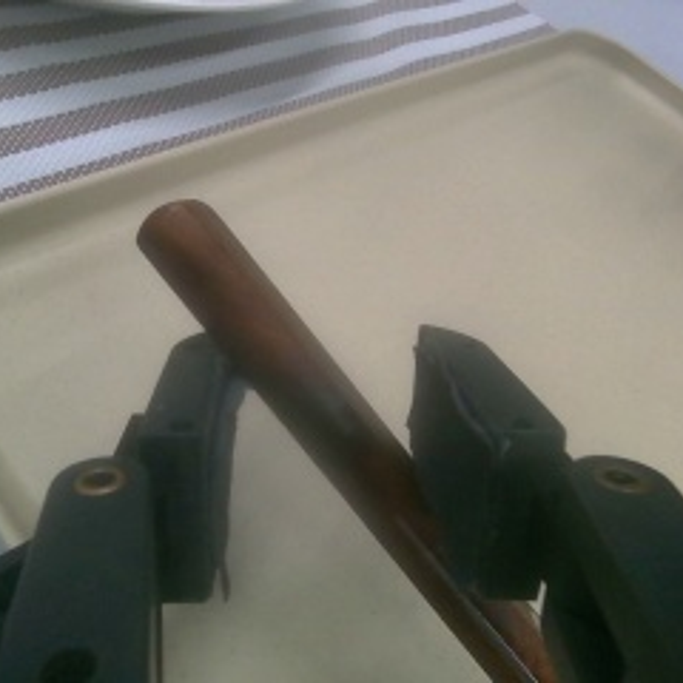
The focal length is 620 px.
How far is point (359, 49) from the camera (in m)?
0.268
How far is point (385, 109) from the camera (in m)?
0.233
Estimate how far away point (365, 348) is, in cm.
16.8
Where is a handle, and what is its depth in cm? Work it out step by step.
Position in the image: (303, 385)
Edge pixels: (322, 471), (382, 423)
Span in pixels = sqrt((382 - 322)^2 + (471 - 423)^2) = 77 px
True span: about 1.2 cm
Depth = focal length * true span / span in pixels = 620 * 1.2 / 77 = 9.7 cm
